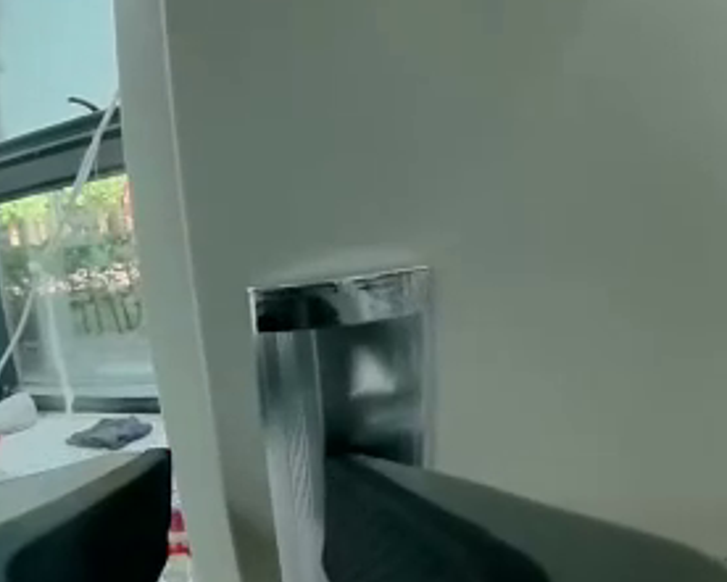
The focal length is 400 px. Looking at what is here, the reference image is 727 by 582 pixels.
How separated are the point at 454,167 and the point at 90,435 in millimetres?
952

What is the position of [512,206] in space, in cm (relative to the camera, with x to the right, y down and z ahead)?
(4.5, -2.4, 12.0)

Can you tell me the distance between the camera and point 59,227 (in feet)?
2.663

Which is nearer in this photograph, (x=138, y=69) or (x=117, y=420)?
(x=138, y=69)

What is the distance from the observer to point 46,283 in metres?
0.842

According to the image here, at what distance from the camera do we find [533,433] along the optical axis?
5.19 inches

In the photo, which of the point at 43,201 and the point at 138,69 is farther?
the point at 43,201

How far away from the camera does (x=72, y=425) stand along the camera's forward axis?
0.790m

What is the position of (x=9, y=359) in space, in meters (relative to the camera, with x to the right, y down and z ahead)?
(-1.000, 0.226, 0.859)

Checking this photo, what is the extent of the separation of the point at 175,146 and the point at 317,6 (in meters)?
0.061

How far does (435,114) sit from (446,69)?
0.57 inches

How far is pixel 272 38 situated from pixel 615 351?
0.482 ft

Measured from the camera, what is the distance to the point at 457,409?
124 millimetres

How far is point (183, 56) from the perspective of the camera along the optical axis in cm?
9.9

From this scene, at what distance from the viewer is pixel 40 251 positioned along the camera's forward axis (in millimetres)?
827

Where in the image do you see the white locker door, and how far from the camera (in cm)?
(514, 101), 11.6 cm

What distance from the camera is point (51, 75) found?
72.9cm
